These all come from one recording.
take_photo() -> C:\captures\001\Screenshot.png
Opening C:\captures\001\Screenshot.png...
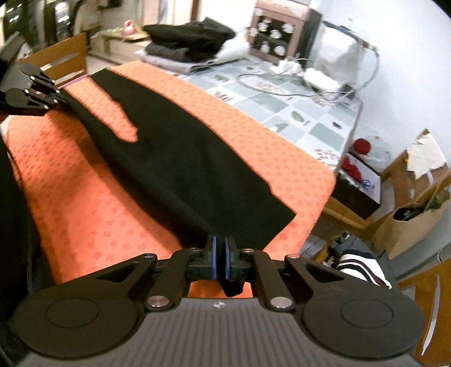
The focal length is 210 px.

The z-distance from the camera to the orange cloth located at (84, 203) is 277 mm.
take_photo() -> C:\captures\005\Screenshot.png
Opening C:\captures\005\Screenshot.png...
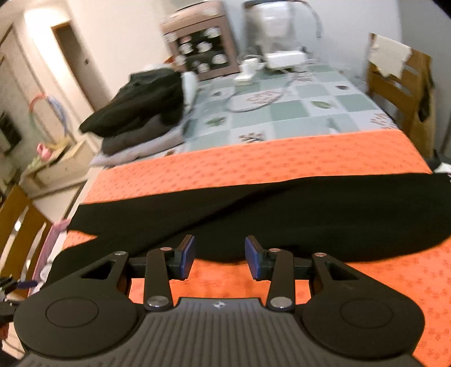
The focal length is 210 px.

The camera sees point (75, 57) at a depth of 2447 mm.
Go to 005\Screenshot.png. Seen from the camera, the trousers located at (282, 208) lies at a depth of 286 mm.
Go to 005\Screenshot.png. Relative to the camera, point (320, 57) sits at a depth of 871 mm.
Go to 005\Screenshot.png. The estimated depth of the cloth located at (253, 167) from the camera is 377 mm.
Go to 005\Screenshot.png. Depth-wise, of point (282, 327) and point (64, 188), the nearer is point (282, 327).
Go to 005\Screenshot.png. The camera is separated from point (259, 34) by 627 mm.
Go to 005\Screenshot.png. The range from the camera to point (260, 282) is 235 mm.
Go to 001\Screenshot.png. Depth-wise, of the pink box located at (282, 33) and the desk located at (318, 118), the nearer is the desk.
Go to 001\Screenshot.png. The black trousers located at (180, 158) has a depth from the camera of 350 mm.
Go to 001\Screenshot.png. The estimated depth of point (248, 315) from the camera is 50 mm.
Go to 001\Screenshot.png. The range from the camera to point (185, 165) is 342 mm.
